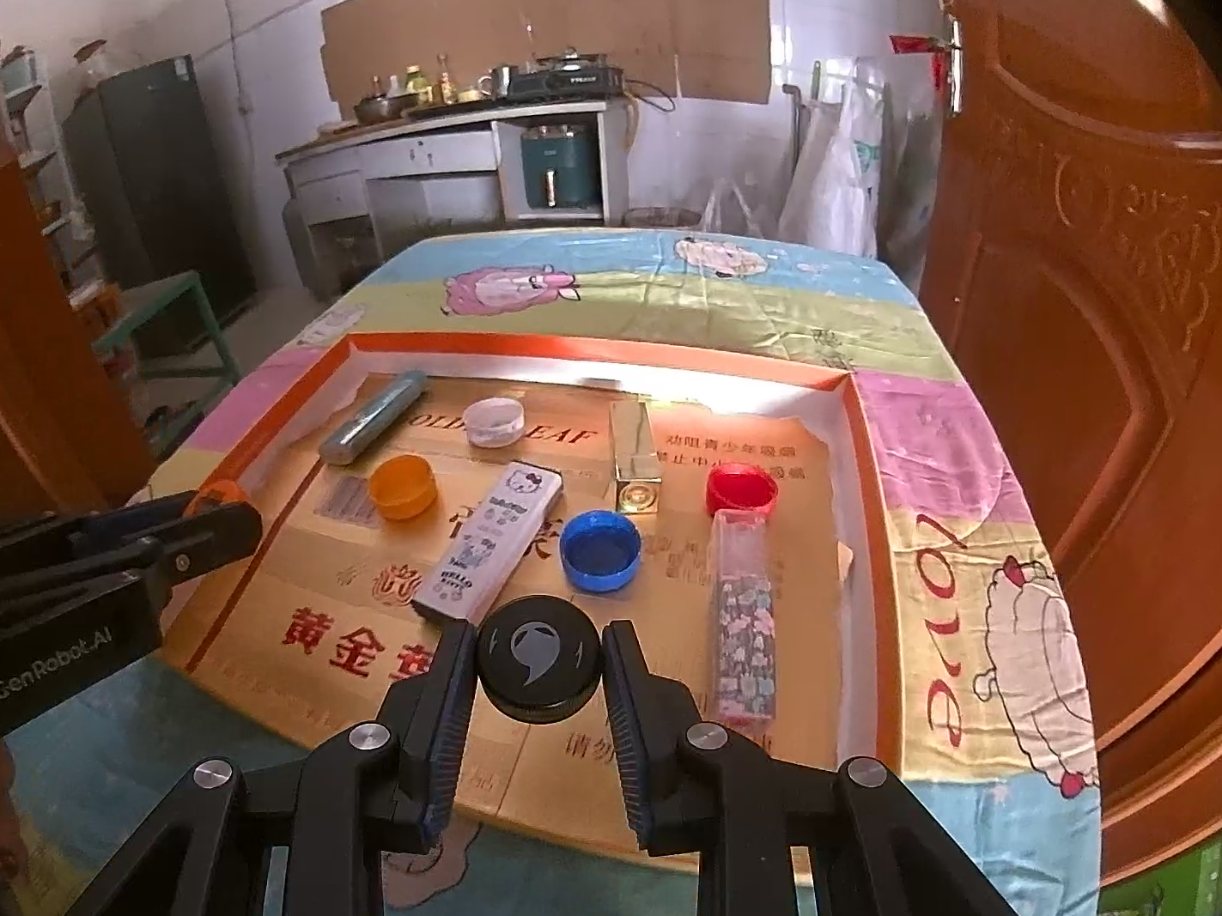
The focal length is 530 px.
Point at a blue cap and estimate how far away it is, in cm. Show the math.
Position in the image: (598, 547)
Endpoints: (560, 551), (641, 551)
Size in the image = 641 - 560 = 81 px
Actual size ≈ 3.0 cm
Depth = focal length * actual size / size in the image = 530 * 3.0 / 81 = 19.6 cm
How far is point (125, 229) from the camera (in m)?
1.53
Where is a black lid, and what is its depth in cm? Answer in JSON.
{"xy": [536, 647], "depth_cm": 11.7}
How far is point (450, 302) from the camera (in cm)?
41.3
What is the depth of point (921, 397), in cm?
26.9
